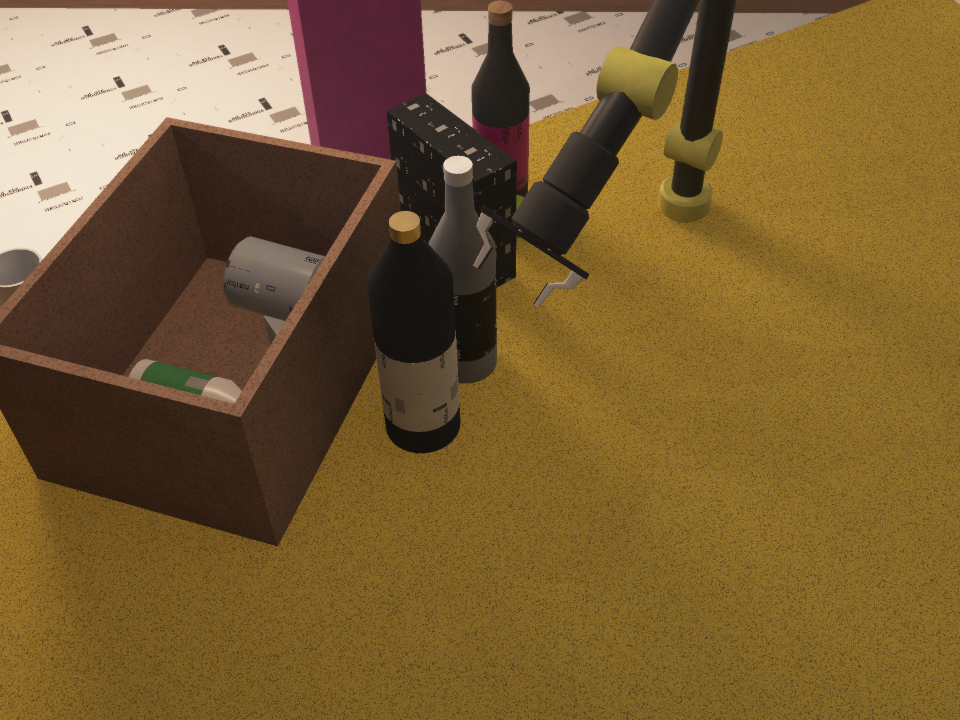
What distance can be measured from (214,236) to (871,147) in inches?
37.82

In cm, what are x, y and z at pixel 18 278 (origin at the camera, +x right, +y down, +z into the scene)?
(-57.6, -10.2, 136.1)

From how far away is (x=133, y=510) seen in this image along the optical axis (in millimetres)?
1207

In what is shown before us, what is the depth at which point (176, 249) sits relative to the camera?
4.578 feet

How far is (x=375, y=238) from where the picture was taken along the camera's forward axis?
4.111ft

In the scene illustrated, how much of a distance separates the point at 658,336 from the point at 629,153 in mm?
374

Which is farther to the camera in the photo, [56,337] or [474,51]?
[474,51]

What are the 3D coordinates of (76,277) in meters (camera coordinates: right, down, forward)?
(-0.445, -0.091, 1.203)

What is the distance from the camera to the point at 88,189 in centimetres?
308.5

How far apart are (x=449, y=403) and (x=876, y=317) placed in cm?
57.3

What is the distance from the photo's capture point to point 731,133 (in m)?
1.647

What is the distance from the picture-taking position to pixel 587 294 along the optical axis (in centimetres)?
142.1

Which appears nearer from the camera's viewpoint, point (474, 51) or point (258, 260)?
point (258, 260)

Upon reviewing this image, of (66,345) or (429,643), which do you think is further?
(66,345)

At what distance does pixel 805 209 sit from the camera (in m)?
1.526

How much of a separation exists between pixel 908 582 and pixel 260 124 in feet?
8.505

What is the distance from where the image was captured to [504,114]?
140.2 cm
